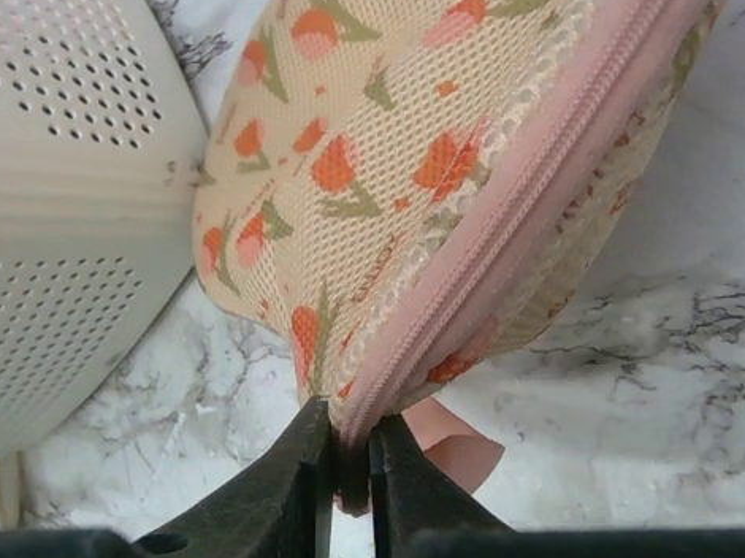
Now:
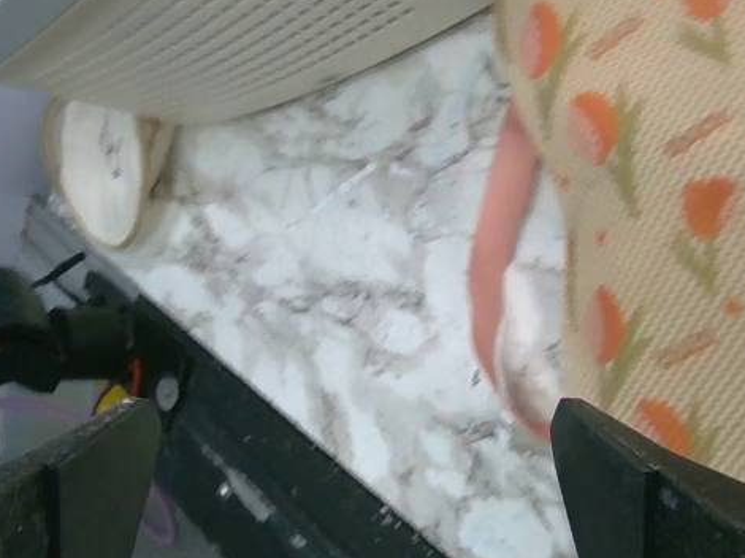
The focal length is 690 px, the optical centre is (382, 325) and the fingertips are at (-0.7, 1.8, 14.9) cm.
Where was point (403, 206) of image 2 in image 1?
[220, 439]
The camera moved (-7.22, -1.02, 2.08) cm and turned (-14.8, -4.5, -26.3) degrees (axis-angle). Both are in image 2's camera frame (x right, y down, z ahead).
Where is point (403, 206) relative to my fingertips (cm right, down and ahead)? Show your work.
Same point in image 1: (220, 439)
Lens distortion: small
Corrected for the turn = (220, 439) rotated by (14.8, 4.5, 26.3) degrees = (281, 195)
Shift in x = 281 - 403 = -122 px
Pixels from centre = 281 - 382 = -101 px
Depth = (focal length * move right - pixels from centre * move ahead) / shift = (690 * (-7.22) - (-101) * 2.08) / (-122) = (-4981.8 - (-210.08)) / (-122) = -4771.72 / (-122) = 39.1 cm
Right of the camera = (x - centre x) * depth / focal length = (403 - 382) * 39.1 / 690 = 1.2 cm
Down from the camera = (y - centre y) * depth / focal length = (206 - 325) * 39.1 / 690 = -6.7 cm
From the fingertips = (right, down, depth) - fingertips = (1.2, -6.7, 39.1) - (-0.7, 1.8, 14.9) = (1.9, -8.5, 24.2) cm
Between the fingers? no
